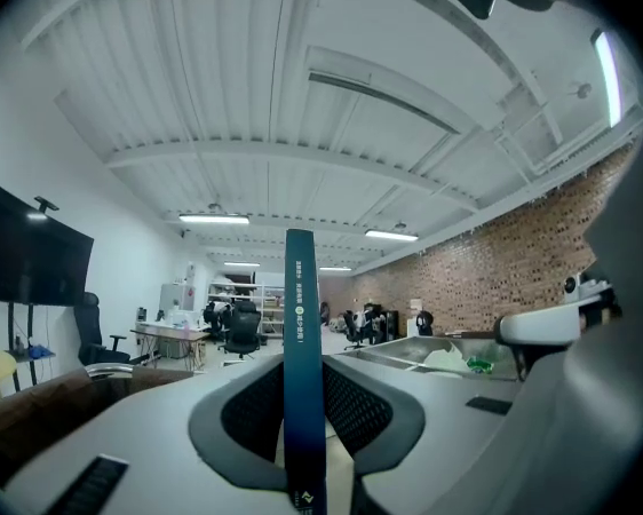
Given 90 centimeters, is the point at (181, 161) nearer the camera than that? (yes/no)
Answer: no
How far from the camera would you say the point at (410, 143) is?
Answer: Somewhere near 1.801 meters.
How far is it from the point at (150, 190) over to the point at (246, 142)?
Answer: 2.050 meters
